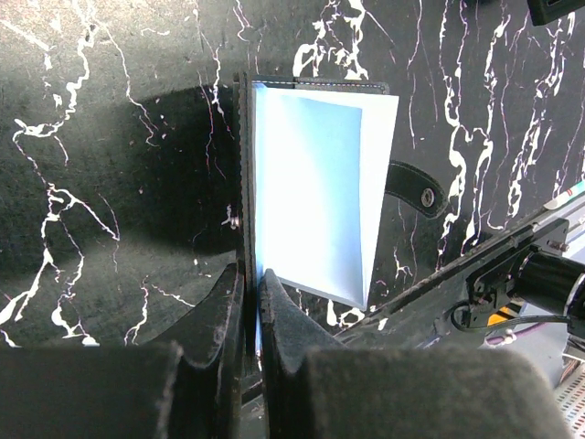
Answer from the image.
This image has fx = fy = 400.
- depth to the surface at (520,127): 39 cm.
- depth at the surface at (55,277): 18 cm.
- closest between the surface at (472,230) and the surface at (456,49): The surface at (456,49).
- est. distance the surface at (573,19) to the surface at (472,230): 22 cm.
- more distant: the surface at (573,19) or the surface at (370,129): The surface at (573,19).
